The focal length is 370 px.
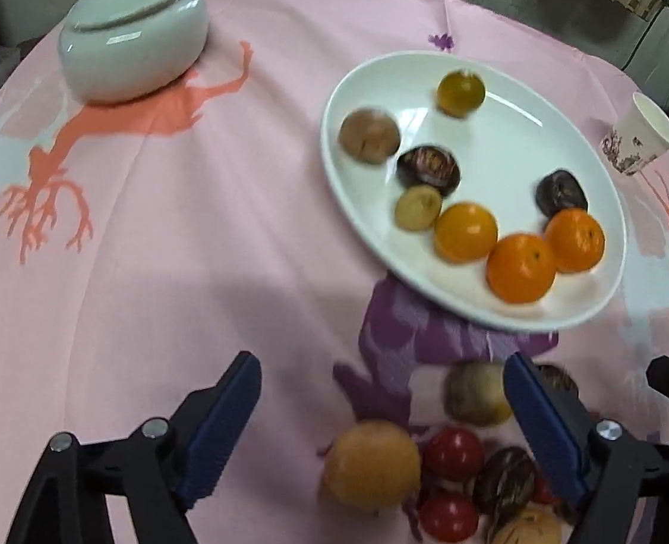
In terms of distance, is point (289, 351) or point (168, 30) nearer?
point (289, 351)

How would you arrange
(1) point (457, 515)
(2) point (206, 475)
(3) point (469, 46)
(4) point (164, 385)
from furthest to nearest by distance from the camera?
(3) point (469, 46), (4) point (164, 385), (1) point (457, 515), (2) point (206, 475)

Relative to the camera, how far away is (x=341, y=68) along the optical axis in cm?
28.2

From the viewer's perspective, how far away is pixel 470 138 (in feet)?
0.896

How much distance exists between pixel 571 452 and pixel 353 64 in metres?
0.317

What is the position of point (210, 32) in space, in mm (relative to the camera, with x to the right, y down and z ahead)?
(-125, -220, 275)

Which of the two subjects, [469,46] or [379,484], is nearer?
[379,484]

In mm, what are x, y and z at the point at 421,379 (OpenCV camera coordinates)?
(48, 60, 194)

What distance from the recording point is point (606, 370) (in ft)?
0.690

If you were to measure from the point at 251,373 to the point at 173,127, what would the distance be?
207 millimetres

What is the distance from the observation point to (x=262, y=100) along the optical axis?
0.260 m

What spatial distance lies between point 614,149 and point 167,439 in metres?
0.427

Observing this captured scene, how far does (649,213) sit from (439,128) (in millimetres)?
258

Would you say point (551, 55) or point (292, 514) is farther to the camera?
point (551, 55)

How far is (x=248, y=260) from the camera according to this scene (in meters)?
0.204

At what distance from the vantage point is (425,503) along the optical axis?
0.156m

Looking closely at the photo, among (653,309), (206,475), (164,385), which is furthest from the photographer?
(653,309)

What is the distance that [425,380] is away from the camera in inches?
7.66

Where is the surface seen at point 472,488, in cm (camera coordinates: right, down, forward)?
(6.7, 11.3, 15.5)

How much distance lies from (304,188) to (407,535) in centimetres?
21.8

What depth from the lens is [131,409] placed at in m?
0.162

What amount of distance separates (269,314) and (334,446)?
0.077 meters

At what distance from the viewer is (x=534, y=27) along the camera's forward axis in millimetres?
735
